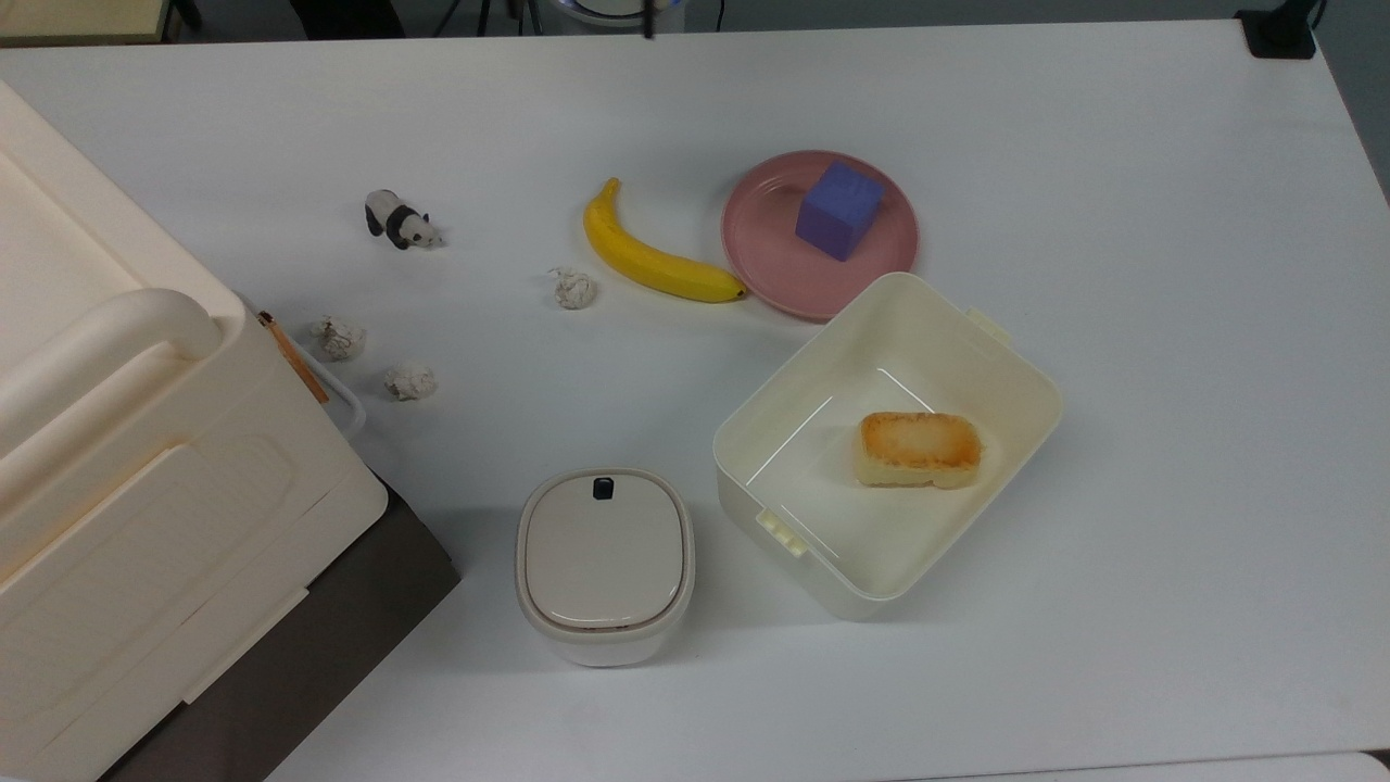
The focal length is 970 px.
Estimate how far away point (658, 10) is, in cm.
63.2
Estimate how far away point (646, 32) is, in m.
0.645
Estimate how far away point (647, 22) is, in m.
0.637
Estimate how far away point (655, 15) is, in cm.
63.7
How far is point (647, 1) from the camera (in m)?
0.622
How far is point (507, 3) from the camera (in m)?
0.643
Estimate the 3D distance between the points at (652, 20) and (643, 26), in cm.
0.7
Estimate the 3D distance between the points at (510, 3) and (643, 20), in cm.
9.0
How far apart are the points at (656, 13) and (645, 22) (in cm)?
0.9
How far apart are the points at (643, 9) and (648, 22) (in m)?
0.011
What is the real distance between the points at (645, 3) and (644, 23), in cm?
1.6
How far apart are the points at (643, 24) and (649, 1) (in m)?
0.017
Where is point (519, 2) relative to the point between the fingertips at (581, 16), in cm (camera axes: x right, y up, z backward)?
-4.2, 1.0, 0.0
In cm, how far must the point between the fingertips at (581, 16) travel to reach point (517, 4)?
4.4
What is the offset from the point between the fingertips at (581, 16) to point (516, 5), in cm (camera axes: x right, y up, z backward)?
-4.3, 0.5, 0.6
